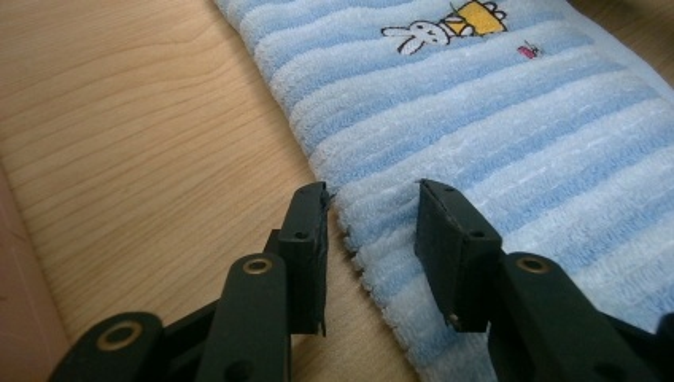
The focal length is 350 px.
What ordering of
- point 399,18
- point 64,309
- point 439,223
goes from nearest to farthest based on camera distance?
point 439,223
point 64,309
point 399,18

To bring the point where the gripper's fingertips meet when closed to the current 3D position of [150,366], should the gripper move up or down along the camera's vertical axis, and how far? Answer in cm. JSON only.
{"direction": "down", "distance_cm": 1.9}

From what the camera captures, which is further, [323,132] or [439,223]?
[323,132]

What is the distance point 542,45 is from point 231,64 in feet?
0.448

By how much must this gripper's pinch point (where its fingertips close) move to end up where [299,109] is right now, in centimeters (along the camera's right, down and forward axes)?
(-2.3, -3.7, 1.2)

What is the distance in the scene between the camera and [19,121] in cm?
13.3

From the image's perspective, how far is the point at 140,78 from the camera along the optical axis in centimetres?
14.8

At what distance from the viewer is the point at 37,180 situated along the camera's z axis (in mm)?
121

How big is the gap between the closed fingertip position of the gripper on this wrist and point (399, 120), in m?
0.034

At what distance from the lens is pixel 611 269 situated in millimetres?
92

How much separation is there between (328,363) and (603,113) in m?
0.133

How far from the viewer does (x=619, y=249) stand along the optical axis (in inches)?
3.85

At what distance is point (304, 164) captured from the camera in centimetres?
12.9

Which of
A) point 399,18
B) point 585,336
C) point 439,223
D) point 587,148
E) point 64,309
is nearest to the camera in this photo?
point 585,336

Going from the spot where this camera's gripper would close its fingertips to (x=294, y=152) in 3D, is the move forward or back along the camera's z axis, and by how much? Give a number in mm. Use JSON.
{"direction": "forward", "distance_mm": 19}

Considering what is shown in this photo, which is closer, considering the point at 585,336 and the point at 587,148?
the point at 585,336

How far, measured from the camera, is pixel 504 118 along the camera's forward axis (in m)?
0.128

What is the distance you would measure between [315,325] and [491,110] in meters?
0.102

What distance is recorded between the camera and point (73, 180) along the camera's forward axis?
0.399ft

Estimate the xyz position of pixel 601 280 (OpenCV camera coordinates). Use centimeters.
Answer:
(7.1, 2.4, 9.1)

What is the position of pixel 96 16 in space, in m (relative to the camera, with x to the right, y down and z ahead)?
(-0.118, -0.085, 0.168)

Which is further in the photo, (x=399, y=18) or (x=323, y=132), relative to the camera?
(x=399, y=18)

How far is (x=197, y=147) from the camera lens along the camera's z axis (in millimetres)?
131

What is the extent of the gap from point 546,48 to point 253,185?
5.30 inches

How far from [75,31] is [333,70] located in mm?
130

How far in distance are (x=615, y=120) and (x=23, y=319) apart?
0.201m

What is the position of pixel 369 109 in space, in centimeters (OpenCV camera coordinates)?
(1.2, -3.0, 12.5)
